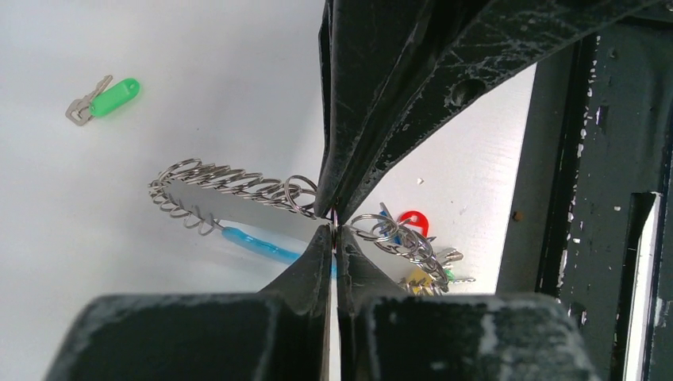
> If this photo were rotated 180 degrees, which side would the green key at (122, 91) be on, left or right?
right
> Suppose the green key at (122, 91) gets towed away from the red tag at (419, 220). Which side of the green key at (122, 91) is at the front, left or right?
left
> Would the red tag at (419, 220) have a bigger row number than the green key at (122, 91) in an image array where row 0 is the top?
yes
